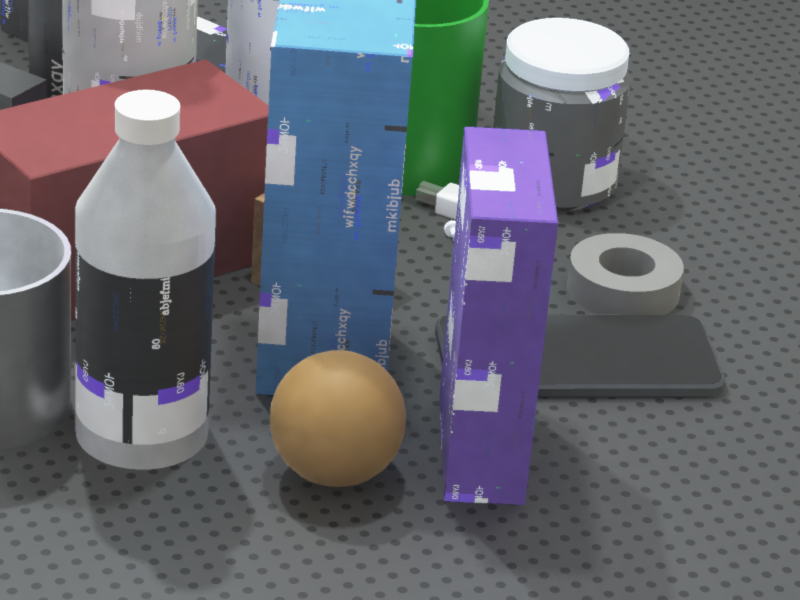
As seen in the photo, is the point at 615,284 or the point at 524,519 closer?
the point at 524,519

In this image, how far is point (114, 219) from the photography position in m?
1.144

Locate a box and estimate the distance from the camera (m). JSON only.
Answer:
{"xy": [496, 314], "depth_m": 1.148}

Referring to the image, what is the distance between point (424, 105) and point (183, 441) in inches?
12.28

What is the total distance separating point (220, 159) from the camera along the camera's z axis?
1.331 m

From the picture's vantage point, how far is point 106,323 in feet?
3.838

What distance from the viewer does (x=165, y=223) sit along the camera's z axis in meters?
1.145

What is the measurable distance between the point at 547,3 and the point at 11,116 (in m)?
0.515

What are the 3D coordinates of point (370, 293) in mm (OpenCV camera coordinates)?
(-15, -3, 1238)

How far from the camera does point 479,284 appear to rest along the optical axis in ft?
3.736

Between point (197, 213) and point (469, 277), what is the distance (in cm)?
13.2

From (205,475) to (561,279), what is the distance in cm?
28.0

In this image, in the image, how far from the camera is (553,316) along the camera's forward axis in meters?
1.343

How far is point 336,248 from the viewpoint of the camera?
1.225 metres

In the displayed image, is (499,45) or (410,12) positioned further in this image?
(499,45)

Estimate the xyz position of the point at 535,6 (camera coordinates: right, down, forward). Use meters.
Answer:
(0.094, -0.204, 1.706)

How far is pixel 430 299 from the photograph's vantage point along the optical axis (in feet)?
4.479

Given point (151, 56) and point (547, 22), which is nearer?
point (151, 56)
